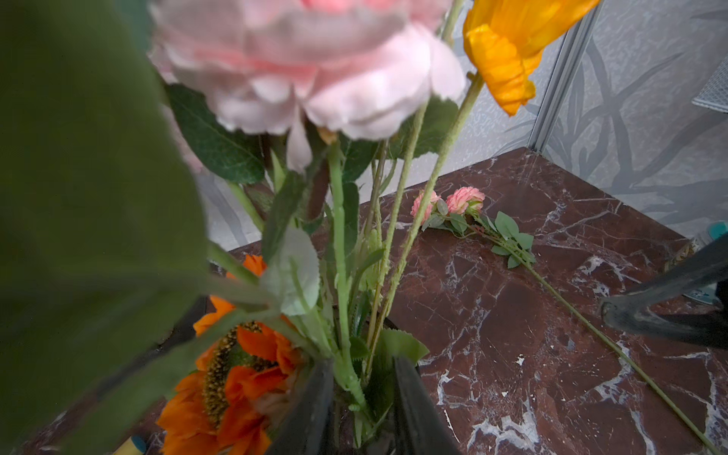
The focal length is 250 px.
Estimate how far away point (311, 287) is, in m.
0.096
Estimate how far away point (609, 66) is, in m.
0.540
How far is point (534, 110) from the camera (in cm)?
67.0
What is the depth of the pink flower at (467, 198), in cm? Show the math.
Real span ≈ 7.5 cm
Endpoints: (447, 203), (484, 195)
Span in pixels = sqrt((484 - 447)^2 + (203 - 195)^2) = 38 px
Depth = focal length * real span / span in pixels = 250 * 7.5 / 38 = 49.3 cm
